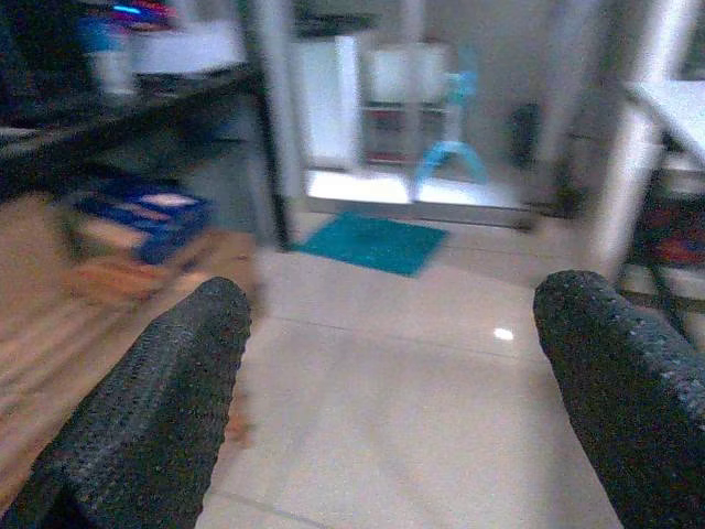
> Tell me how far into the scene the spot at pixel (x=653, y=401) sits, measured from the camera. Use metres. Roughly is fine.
around 0.06 m
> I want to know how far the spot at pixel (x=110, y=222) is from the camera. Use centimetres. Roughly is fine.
around 93 cm
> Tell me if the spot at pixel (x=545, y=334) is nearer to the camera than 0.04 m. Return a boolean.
false
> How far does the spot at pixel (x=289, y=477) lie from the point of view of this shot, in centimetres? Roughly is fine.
around 93 cm
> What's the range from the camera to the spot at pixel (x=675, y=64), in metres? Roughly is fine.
around 1.02 m
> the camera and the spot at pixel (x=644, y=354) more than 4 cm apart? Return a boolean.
true
